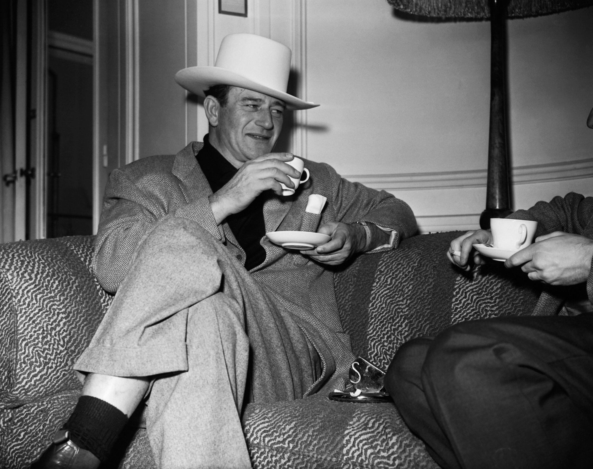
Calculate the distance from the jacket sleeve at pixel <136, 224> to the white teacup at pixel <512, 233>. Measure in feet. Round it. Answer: 3 ft.
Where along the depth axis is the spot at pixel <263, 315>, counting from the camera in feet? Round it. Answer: 7 ft.
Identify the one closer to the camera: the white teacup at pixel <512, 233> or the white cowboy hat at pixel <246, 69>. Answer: The white teacup.
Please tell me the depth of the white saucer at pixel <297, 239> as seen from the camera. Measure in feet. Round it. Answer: 7 ft.
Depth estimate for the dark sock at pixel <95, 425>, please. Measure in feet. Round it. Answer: 6 ft.
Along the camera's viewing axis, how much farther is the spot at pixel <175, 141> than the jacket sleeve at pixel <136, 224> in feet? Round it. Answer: 3 ft.
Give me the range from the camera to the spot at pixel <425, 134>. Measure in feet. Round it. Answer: 10 ft.
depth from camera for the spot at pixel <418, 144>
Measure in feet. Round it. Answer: 10 ft.
